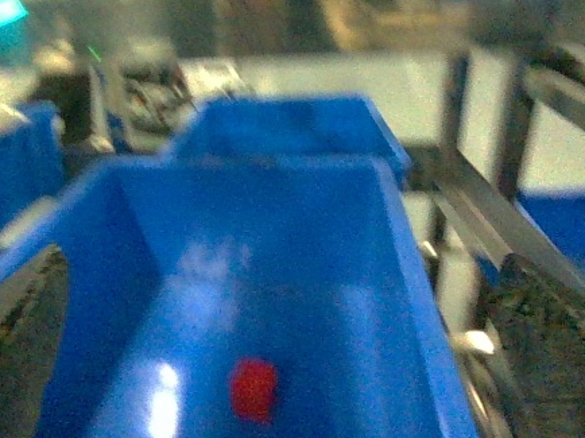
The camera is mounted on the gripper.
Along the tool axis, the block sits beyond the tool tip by 0.235 m.
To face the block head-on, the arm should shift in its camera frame down.
